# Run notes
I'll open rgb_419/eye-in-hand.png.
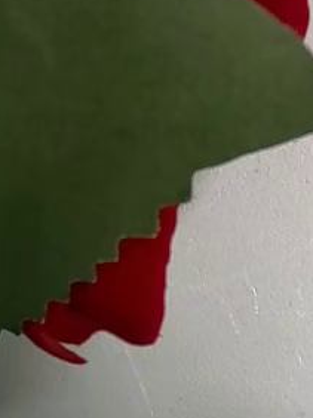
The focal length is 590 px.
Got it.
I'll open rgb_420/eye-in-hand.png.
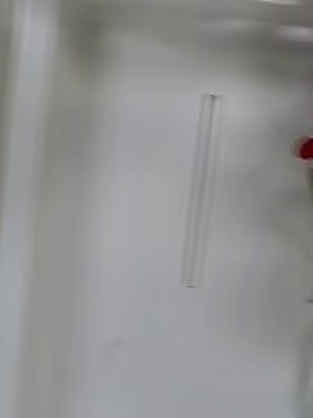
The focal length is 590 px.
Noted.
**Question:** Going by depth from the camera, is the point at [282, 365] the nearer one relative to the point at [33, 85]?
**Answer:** no

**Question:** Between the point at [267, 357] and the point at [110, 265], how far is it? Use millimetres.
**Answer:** 71

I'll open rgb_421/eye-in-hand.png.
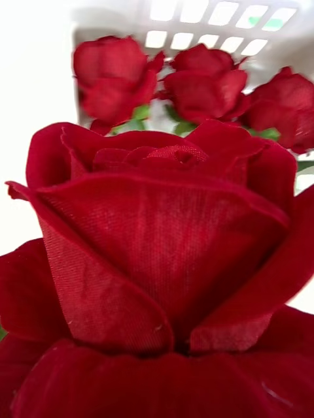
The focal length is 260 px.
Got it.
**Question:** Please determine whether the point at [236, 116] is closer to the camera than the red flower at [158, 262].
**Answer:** no

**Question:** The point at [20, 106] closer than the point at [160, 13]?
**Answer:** no

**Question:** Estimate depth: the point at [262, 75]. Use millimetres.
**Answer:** 278

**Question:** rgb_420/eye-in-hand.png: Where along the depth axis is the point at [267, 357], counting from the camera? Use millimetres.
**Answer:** 225

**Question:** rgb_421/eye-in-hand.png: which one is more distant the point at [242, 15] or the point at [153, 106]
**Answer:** point at [153, 106]

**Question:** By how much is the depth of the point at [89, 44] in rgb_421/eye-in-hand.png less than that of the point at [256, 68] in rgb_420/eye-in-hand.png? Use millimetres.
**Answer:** 35

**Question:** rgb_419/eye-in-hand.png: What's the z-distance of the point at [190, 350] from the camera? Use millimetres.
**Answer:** 94

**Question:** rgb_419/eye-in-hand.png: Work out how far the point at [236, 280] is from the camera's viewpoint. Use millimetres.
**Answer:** 93

